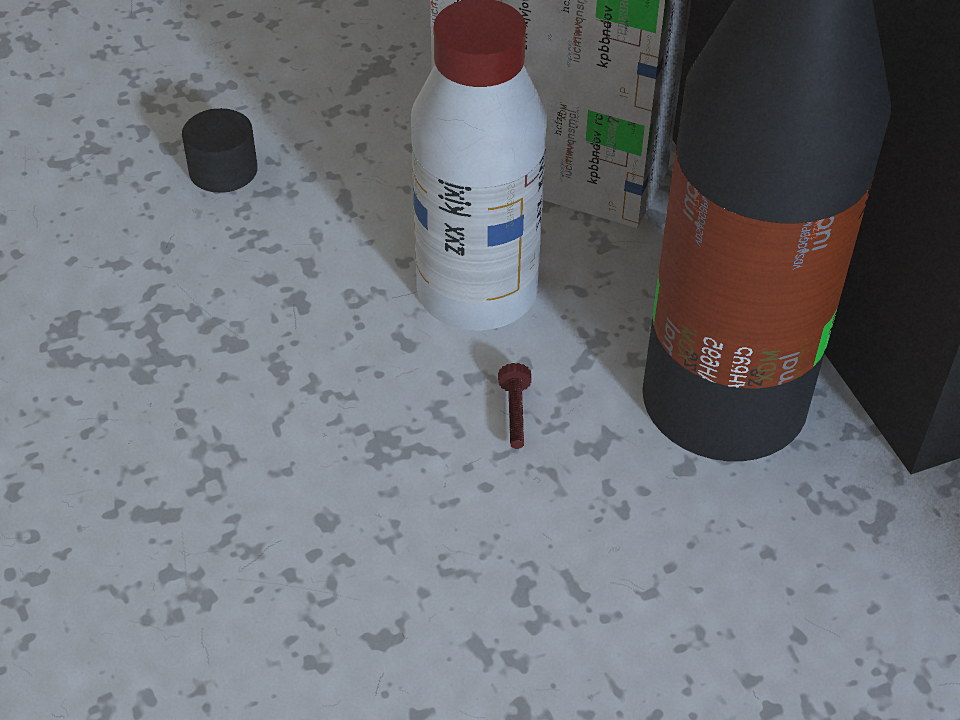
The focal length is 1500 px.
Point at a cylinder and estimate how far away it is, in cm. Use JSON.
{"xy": [220, 150], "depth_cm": 59.6}
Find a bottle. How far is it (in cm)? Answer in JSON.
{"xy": [478, 170], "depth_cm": 50.3}
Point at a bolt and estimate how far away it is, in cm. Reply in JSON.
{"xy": [515, 385], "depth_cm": 53.5}
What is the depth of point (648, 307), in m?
0.57
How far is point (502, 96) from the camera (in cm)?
49.2
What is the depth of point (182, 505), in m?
0.51
